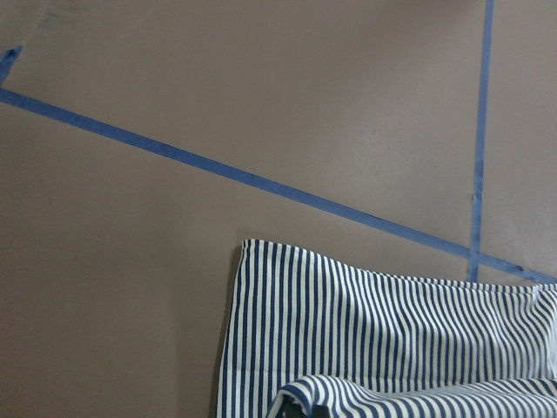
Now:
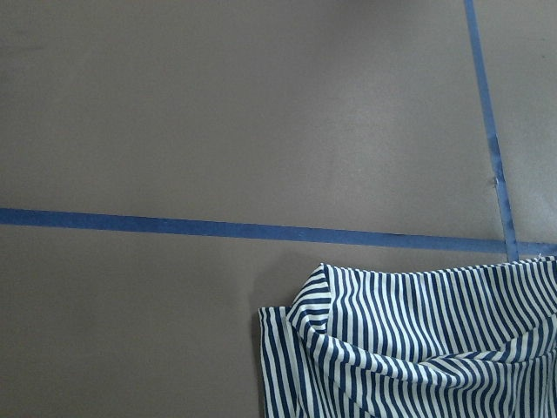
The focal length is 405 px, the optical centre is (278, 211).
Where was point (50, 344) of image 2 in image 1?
[67, 221]
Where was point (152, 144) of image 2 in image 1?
[189, 91]
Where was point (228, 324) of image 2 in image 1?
[215, 247]
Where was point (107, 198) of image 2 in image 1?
[142, 122]
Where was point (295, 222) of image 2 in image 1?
[291, 183]
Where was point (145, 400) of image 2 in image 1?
[132, 286]
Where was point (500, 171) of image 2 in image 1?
[479, 191]
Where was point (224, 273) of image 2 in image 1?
[221, 207]
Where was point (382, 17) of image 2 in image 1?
[408, 40]
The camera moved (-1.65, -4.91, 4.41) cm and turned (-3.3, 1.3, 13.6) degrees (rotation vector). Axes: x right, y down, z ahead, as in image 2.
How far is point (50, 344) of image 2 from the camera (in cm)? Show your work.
In image 1: (67, 221)
Lens distortion: small
With the camera's turn undone = (67, 221) rotated by (3.3, -1.3, -13.6) degrees = (62, 249)
Parallax in y = 249 - 344 = -95 px
Pixels from centre = 249 - 211 = 38 px
Depth = (focal length * move down - pixels from centre * move ahead) / parallax = (405 * (-4.91) - 38 * 4.41) / (-95) = (-1988.55 - 167.58) / (-95) = -2156.13 / (-95) = 22.7 cm
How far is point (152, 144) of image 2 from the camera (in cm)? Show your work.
In image 1: (189, 91)
Lens distortion: small
With the camera's turn undone = (189, 91) rotated by (3.3, -1.3, -13.6) degrees = (149, 91)
Parallax in y = 91 - 144 = -53 px
Pixels from centre = 91 - 211 = -120 px
Depth = (focal length * move down - pixels from centre * move ahead) / parallax = (405 * (-4.91) - (-120) * 4.41) / (-53) = (-1988.55 - (-529.2)) / (-53) = -1459.35 / (-53) = 27.5 cm
